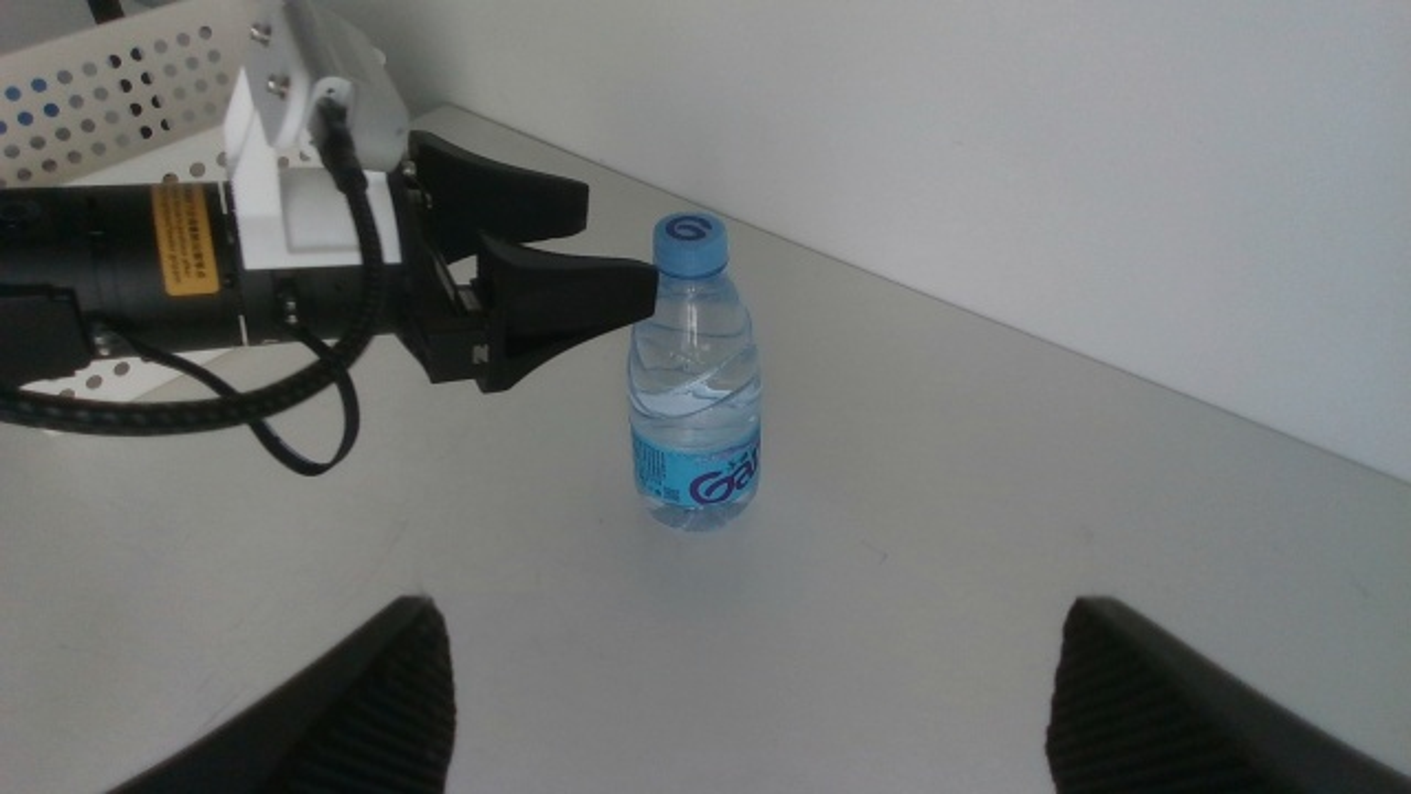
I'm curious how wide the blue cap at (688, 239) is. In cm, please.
3.1 cm.
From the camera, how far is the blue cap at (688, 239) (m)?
0.420 m.
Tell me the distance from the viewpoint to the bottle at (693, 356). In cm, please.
43.5 cm.
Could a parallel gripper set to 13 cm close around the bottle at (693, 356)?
Yes.
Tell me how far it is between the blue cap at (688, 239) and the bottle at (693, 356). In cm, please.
5.1 cm.
